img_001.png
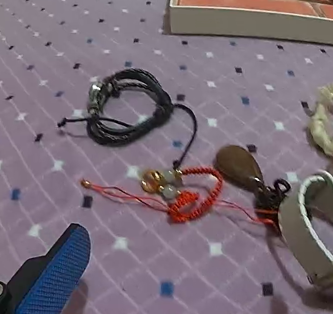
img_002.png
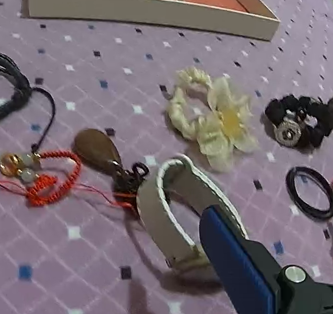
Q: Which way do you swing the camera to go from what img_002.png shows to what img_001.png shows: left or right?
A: Left.
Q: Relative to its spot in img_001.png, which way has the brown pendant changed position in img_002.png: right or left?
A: Left.
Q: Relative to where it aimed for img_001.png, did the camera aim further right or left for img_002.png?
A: Right.
